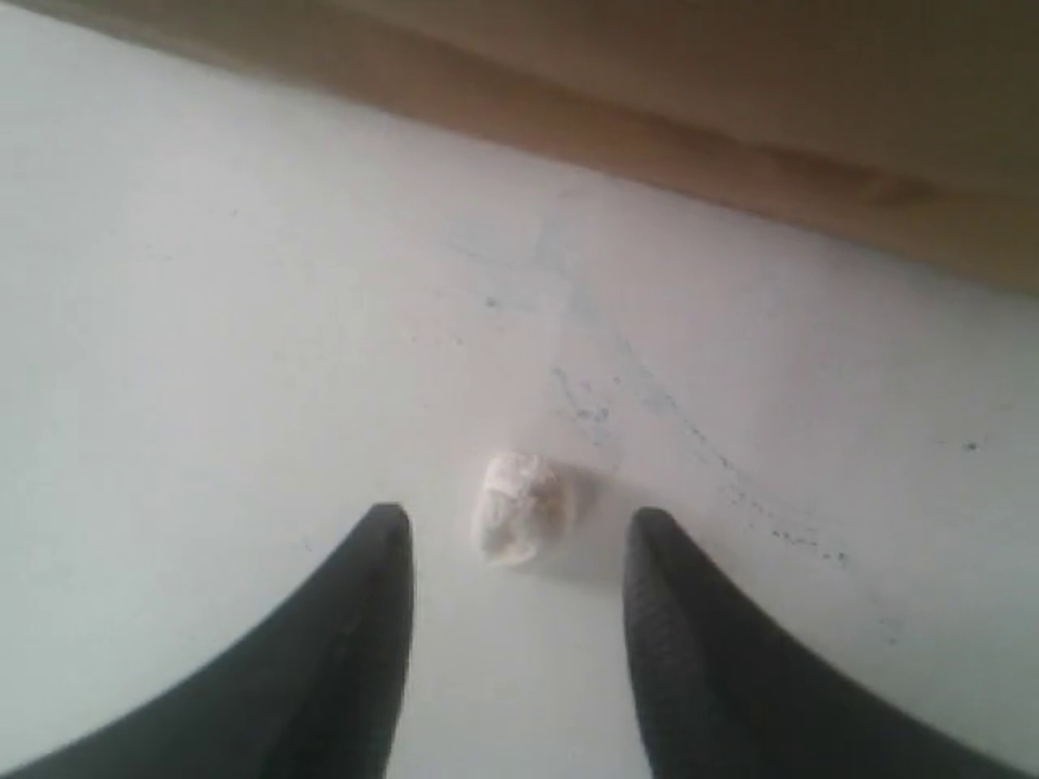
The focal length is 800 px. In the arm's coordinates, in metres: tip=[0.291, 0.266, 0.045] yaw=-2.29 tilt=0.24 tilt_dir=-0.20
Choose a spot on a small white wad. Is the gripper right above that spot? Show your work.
Small white wad: pixel (520, 505)
Spot straight below the gripper: (533, 496)
Offset right in the image ≈ -0.002 m
Offset up in the image ≈ -0.002 m
Image right, in the arm's axes = (cos(yaw), sin(yaw)) = (cos(-2.29), sin(-2.29)) = (-0.659, -0.752)
Image up, in the arm's axes = (-sin(yaw), cos(yaw)) = (0.752, -0.659)
Move = offset right × image right + offset up × image up = -0.002 × (-0.659, -0.752) + (-0.002) × (0.752, -0.659) = (0.000, 0.003) m
Target = tip + move = (0.291, 0.266) + (0.000, 0.003) = (0.291, 0.269) m
Distance to move = √(0.000² + 0.003²) = 0.003 m
Lined up (within 0.02 m)? 0.003 < 0.02, so yes
